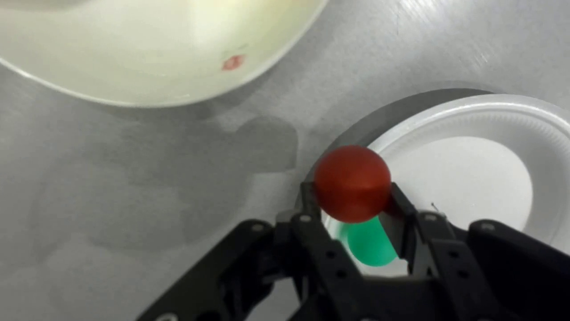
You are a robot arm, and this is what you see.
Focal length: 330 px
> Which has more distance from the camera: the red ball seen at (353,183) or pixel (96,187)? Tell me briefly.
Probably pixel (96,187).
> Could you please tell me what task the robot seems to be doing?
Moving a round object with a gripper
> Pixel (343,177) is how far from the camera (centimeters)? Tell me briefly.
Close to 15.0 cm.
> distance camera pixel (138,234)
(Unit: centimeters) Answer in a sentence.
The depth is 25.8 cm.
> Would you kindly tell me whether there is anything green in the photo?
Yes, there is something green in the photo.
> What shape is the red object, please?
The red object is round, like a ball.
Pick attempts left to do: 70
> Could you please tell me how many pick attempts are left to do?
There are 70 pick attempts left to do.
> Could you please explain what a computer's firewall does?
A firewall monitors network traffic and blocks connections that its rules don't allow.
